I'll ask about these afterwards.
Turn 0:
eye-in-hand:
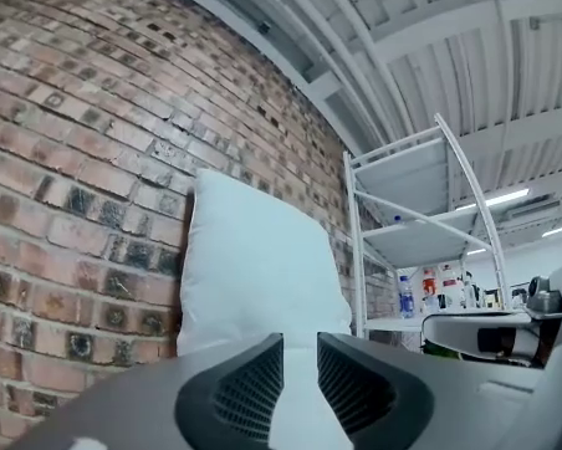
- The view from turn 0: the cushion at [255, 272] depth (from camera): 265 millimetres
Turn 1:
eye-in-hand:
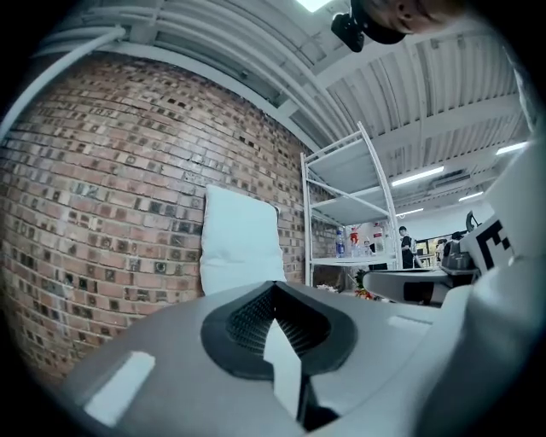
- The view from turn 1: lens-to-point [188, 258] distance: 484 millimetres
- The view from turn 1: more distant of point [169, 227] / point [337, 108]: Point [337, 108]
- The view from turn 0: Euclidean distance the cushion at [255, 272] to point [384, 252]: 1083 millimetres
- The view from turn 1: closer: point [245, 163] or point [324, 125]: Point [245, 163]
